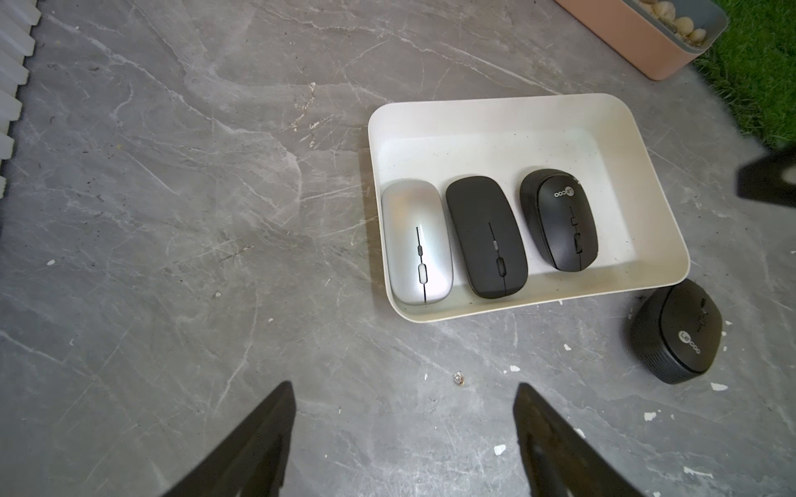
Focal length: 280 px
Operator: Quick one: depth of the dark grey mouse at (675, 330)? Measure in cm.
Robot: 24.0 cm.
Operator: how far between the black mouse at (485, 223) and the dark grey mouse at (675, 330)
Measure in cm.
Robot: The distance is about 18.4 cm.
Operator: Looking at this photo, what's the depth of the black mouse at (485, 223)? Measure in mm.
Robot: About 253 mm from the camera.
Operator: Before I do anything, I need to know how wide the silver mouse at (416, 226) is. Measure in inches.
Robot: Close to 2.2 in.
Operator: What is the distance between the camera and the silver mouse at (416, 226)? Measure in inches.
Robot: Maybe 9.6 in.
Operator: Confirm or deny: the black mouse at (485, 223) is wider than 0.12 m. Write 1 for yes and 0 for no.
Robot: 0
